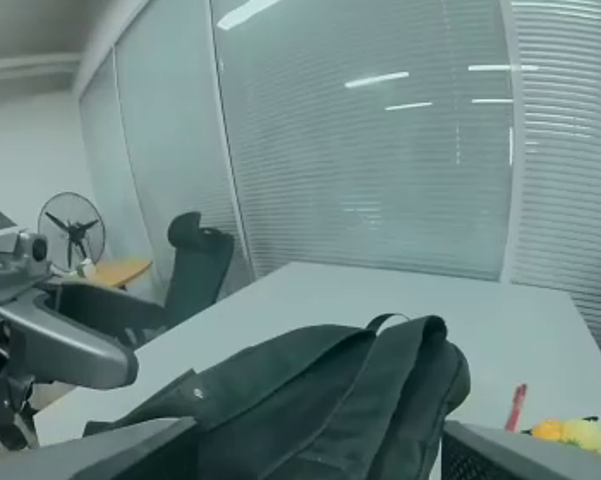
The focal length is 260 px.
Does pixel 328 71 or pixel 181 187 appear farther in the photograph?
pixel 181 187

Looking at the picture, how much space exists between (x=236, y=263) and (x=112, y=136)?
5.156ft

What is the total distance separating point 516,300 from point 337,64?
893mm

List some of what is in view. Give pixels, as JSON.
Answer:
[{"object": "backpack", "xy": [313, 460]}]

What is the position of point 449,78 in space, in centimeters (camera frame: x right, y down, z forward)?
(40.5, -47.7, 63.9)

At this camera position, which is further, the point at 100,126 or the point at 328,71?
the point at 100,126

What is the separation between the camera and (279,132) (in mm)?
995

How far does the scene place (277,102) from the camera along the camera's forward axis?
0.96 m

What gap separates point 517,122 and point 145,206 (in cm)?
204.5

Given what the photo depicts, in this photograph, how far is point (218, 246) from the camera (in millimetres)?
1103

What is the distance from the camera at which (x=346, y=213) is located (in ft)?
3.04

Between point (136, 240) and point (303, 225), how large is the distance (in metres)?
1.67

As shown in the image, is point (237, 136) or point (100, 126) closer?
point (237, 136)

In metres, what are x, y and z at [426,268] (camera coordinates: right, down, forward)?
(0.415, 0.083, 0.796)

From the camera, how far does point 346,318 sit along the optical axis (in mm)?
597

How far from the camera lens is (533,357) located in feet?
1.15

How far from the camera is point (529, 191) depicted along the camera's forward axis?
580 millimetres

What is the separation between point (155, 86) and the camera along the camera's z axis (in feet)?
4.41
